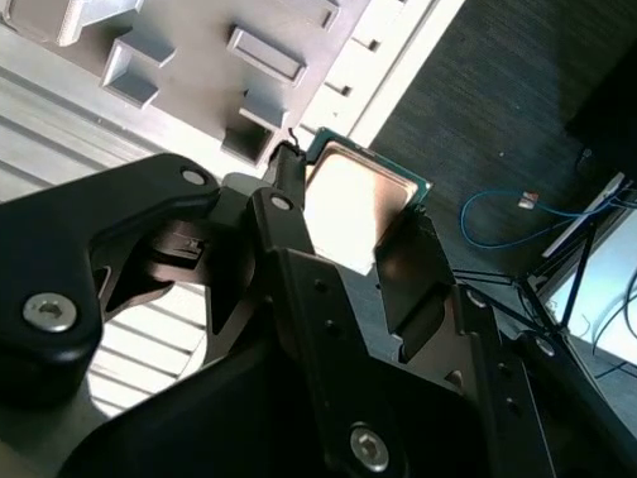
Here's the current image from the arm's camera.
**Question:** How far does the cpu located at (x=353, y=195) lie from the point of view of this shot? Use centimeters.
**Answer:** 14.7 centimeters.

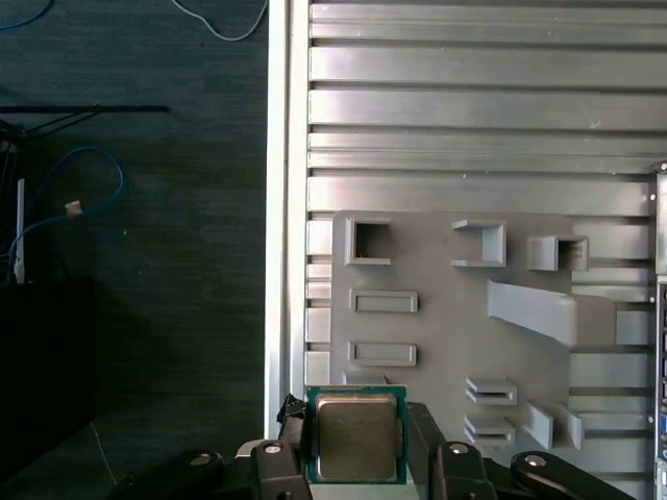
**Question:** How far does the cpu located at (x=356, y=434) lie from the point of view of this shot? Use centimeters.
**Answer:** 14.9 centimeters.

